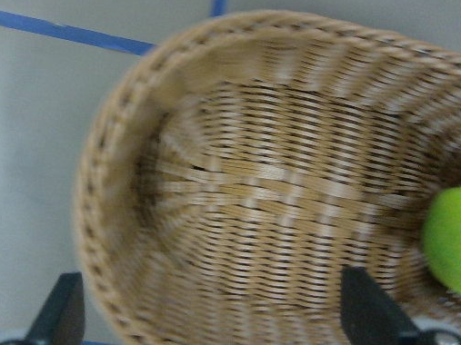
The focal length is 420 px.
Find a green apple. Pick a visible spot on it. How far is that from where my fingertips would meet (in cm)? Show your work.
Where the fingertips would meet: at (209, 280), depth ≈ 16.0 cm
Green apple: at (445, 222), depth ≈ 28.9 cm
Forward = object depth - fingertip depth = 28.9 - 16.0 = 12.9 cm
Right of the fingertips ≈ 17.2 cm
Down from the fingertips ≈ 0.7 cm
Distance = √(forward² + right² + down²) = √(12.9² + 17.2² + 0.7²) = 21.5 cm
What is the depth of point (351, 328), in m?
0.137
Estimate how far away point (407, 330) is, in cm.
11.0
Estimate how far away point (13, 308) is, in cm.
31.9
